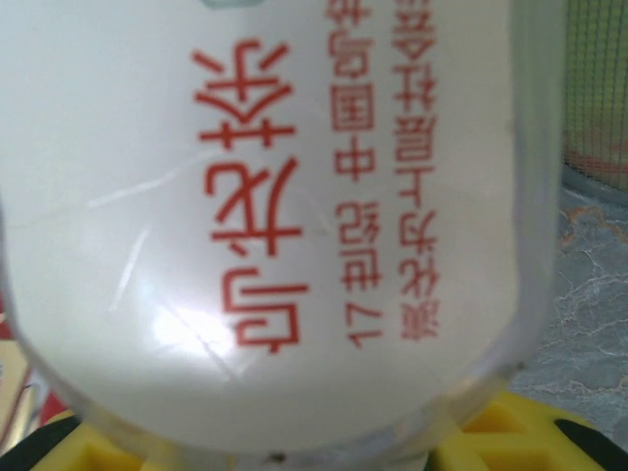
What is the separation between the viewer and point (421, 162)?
0.180 ft

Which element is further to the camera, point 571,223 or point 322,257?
point 571,223

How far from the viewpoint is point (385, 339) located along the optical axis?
5.4cm

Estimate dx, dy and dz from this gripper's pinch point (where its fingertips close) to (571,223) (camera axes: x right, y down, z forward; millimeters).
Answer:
(127, -40, 97)

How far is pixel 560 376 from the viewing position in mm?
184

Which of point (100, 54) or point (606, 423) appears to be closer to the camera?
point (100, 54)

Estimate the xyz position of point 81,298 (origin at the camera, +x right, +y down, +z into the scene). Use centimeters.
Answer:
(-3.3, 0.9, 5.3)

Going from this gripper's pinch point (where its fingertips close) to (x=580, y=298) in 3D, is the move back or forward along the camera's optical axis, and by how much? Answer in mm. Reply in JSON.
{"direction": "forward", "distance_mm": 93}

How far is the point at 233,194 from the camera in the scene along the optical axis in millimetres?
52

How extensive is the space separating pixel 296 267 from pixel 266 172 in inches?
0.54

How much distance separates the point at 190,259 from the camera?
5.2 centimetres

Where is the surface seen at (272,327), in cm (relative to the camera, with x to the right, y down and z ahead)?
(-0.6, 1.3, 5.3)

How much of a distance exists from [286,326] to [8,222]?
4.1 cm

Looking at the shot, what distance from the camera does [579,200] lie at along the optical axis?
0.19 meters

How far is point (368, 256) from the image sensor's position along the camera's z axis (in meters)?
0.05

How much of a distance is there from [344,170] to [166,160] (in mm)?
24

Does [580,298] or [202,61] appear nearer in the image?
[202,61]

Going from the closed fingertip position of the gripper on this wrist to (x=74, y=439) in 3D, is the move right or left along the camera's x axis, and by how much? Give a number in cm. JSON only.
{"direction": "left", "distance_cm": 3.8}

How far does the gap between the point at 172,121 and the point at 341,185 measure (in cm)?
2.5

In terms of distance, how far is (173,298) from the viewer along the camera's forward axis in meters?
0.05

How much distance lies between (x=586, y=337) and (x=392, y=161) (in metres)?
0.19

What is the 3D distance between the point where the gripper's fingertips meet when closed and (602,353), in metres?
0.17

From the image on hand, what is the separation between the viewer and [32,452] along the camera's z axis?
2.27 inches

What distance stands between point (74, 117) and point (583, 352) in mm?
221

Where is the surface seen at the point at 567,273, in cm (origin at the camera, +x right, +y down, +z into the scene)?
(12.3, 2.0, 18.8)
